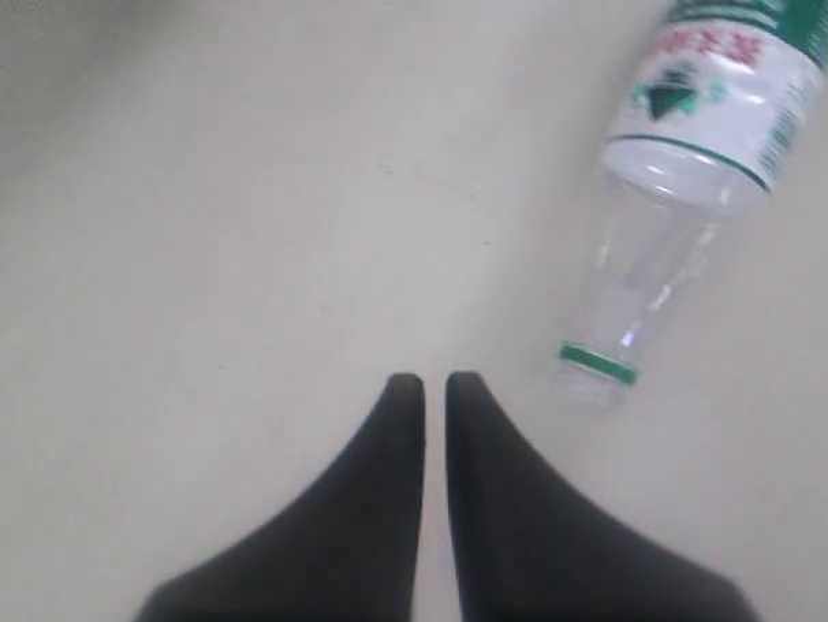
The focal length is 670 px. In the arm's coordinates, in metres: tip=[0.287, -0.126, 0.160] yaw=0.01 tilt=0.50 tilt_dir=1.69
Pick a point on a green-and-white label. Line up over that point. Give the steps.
Green-and-white label: pixel (730, 75)
Spot straight below the gripper: (463, 424)
Gap right in the image ~ 0.104 m
Gap up in the image ~ 0.136 m
Image right, in the arm's axes = (cos(yaw), sin(yaw)) = (cos(0.01), sin(0.01)) = (1.000, 0.010)
Image up, in the arm's axes = (-sin(yaw), cos(yaw)) = (-0.010, 1.000)
Move = gap right * image right + gap up * image up = 0.104 * (1.000, 0.010) + 0.136 * (-0.010, 1.000) = (0.103, 0.137) m
Target = tip + move = (0.287, -0.126) + (0.103, 0.137) = (0.390, 0.011) m
Distance to move = sqrt(0.103**2 + 0.137**2) = 0.171 m
Already lined up (within 0.02 m)? 0.171 >= 0.02, so no
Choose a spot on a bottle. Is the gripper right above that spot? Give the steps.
Bottle: pixel (715, 108)
Spot straight below the gripper: (463, 424)
Gap right in the image ~ 0.098 m
Gap up in the image ~ 0.123 m
Image right, in the arm's axes = (cos(yaw), sin(yaw)) = (cos(0.01), sin(0.01)) = (1.000, 0.010)
Image up, in the arm's axes = (-sin(yaw), cos(yaw)) = (-0.010, 1.000)
Move = gap right * image right + gap up * image up = 0.098 * (1.000, 0.010) + 0.123 * (-0.010, 1.000) = (0.097, 0.124) m
Target = tip + move = (0.287, -0.126) + (0.097, 0.124) = (0.384, -0.002) m
Distance to move = sqrt(0.097**2 + 0.124**2) = 0.157 m
Lined up (within 0.02 m)? 0.157 >= 0.02, so no
